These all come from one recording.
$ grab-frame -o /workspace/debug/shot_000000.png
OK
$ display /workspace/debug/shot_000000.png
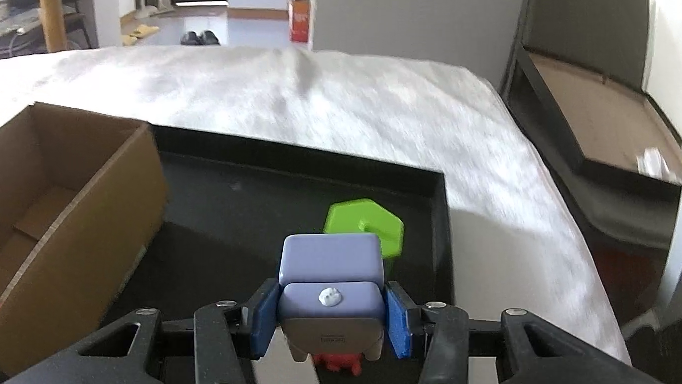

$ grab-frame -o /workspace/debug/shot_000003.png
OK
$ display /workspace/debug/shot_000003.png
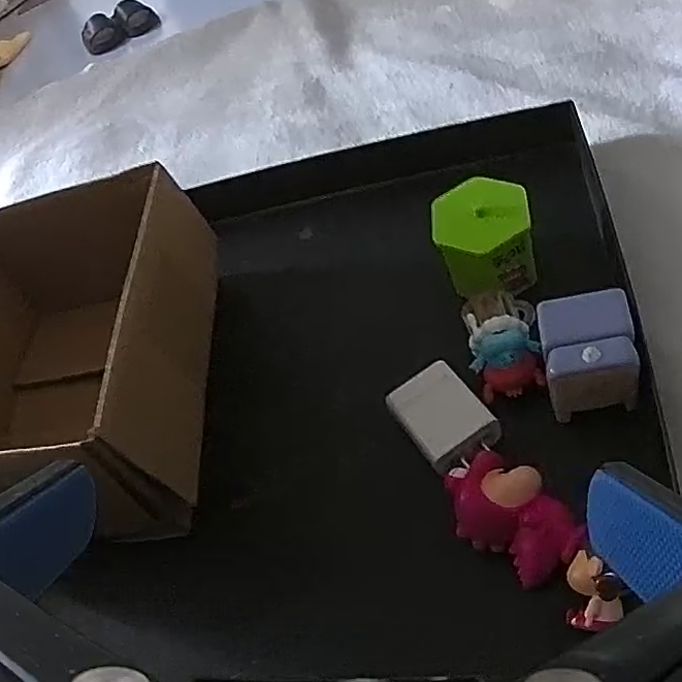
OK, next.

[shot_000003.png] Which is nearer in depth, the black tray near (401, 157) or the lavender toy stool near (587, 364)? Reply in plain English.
The nearer one is the lavender toy stool.
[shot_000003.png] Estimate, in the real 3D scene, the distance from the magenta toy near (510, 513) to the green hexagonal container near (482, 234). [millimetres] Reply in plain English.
Roughly 137 millimetres.
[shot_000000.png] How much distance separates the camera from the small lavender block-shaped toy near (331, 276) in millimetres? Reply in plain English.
Estimated at 123 millimetres.
